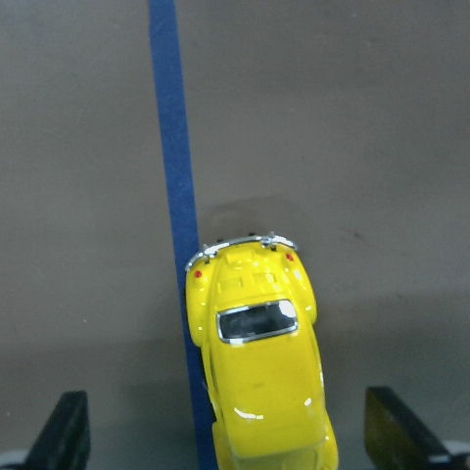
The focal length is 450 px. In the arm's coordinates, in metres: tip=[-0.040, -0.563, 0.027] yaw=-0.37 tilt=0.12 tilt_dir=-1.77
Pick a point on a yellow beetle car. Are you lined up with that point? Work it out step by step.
Yellow beetle car: pixel (250, 294)
Spot straight below the gripper: (224, 402)
Error right in the picture ≈ 0.009 m
Error up in the picture ≈ 0.039 m
Picture right, in the arm's axes = (cos(yaw), sin(yaw)) = (cos(-0.37), sin(-0.37)) = (0.932, -0.362)
Picture up, in the arm's axes = (-sin(yaw), cos(yaw)) = (0.362, 0.932)
Move = error right · picture right + error up · picture up = 0.009 · (0.932, -0.362) + 0.039 · (0.362, 0.932) = (0.023, 0.033) m
New position = tip + move = (-0.040, -0.563) + (0.023, 0.033) = (-0.017, -0.530) m
Length of the move = √(0.023² + 0.033²) = 0.040 m
Lined up (within 0.02 m)? 0.040 ≥ 0.02, so no
